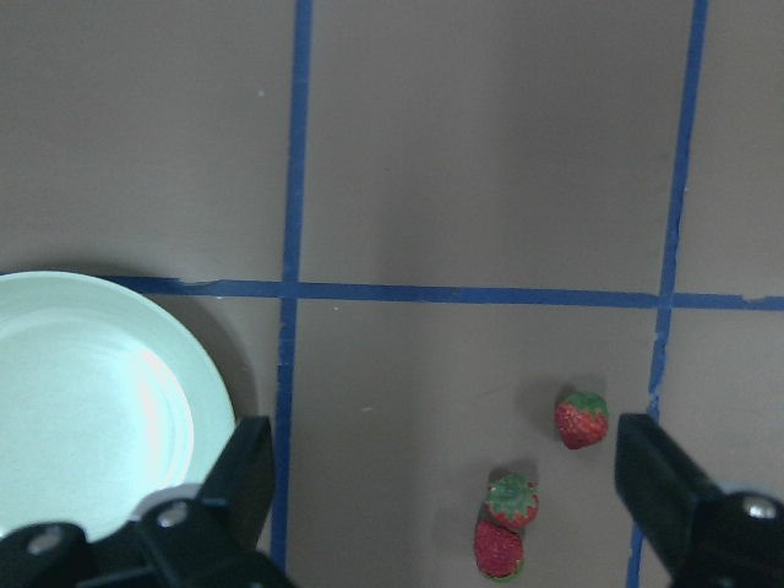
Given that the plate at (115,407) won't move, must the strawberry at (581,413) go left or right to reach it? left
Is the strawberry at (581,413) more than 1.3cm in width? Answer yes or no. yes
